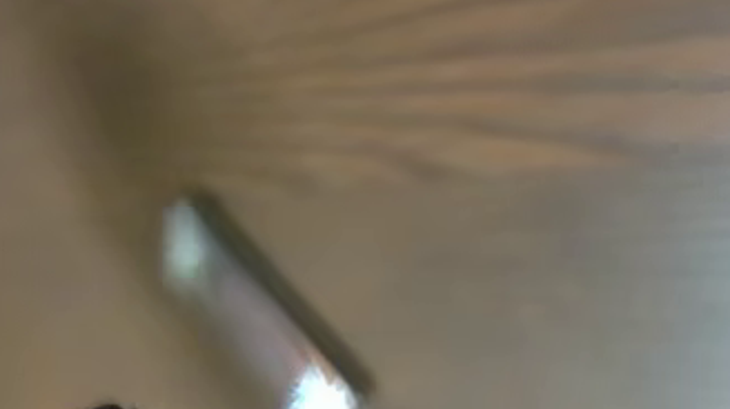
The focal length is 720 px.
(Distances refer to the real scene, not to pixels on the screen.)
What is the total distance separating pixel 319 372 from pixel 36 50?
298 mm

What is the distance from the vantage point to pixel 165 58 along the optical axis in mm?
390

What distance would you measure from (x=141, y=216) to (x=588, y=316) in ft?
1.05

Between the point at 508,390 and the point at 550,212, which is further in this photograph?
the point at 508,390

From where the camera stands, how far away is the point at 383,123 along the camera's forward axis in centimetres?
28.5

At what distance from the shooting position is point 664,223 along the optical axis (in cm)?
20.8

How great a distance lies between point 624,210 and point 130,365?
1.537 ft

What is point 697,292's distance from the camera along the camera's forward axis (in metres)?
0.21

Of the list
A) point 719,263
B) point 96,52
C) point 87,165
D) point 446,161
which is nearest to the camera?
point 719,263

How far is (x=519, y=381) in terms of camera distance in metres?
0.28

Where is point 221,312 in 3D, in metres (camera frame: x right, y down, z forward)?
(-0.081, 0.063, 0.442)

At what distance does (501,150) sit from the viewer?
245 mm

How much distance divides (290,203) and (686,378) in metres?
0.20

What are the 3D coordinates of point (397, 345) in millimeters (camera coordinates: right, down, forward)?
(16, 63, 329)

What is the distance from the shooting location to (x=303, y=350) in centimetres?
38.1

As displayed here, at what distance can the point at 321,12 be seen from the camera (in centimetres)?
28.9

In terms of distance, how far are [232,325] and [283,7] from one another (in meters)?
0.21

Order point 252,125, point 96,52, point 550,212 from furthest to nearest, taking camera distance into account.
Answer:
point 96,52, point 252,125, point 550,212

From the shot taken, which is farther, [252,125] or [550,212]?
[252,125]

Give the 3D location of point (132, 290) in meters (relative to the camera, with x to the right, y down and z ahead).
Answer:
(-0.157, 0.059, 0.532)

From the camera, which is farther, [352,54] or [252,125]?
[252,125]

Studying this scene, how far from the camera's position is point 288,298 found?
1.260ft

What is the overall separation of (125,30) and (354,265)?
0.627 feet
